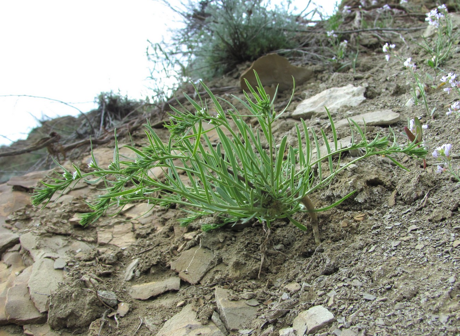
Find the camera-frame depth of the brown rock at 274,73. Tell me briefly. 23.7 inches.
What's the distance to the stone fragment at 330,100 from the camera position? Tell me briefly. 21.0 inches from the camera.
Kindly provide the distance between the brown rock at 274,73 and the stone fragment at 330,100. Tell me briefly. The distance is about 3.9 inches.
